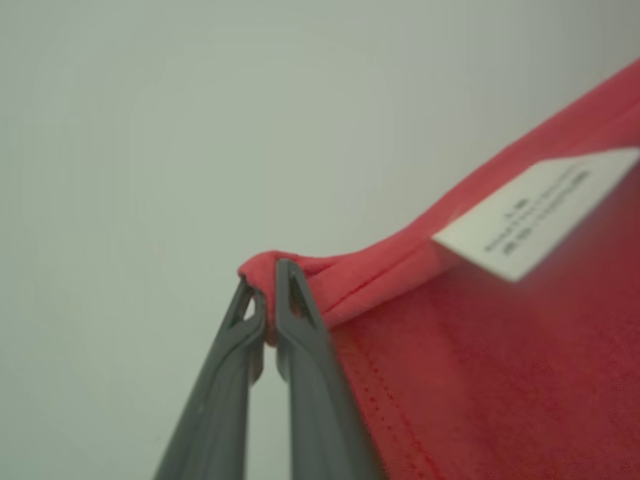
Is point (321, 90) more distant from the camera than 0.7 m? Yes or no?
Answer:
no
Distance, point (321, 90) to point (401, 177)? Roughly is fine.
Answer:
0.13 m
Can you tell how far point (270, 197) is from the camera? Roughly is fine.
Answer:
0.38 m
Estimate how far from the lens point (539, 16) is. Roughly is fine.
Answer:
0.43 m
From where this photo was taken, how far away is point (401, 177)? Roughly is fine.
Answer:
0.42 m
